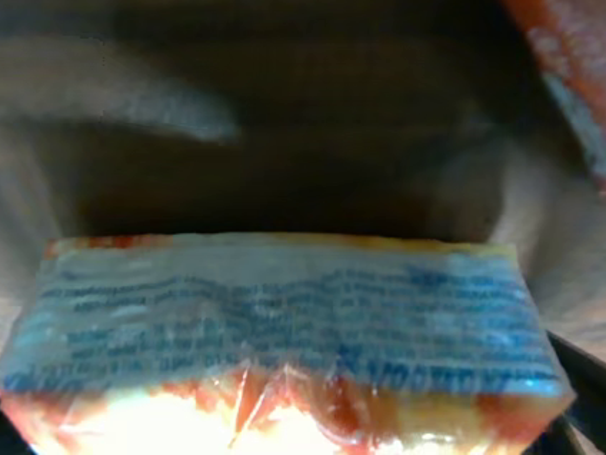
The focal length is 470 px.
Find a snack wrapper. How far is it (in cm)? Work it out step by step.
Location: (232, 342)
Edges: (7, 344), (548, 344)
Size in the image = 548 - 7 = 541 px
Physical size ≈ 7.3 cm
Depth = focal length × physical size / size in the image = 470 × 7.3 / 541 = 6.3 cm
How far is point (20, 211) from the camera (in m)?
0.073
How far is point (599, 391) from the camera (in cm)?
6.4
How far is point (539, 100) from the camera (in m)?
0.062
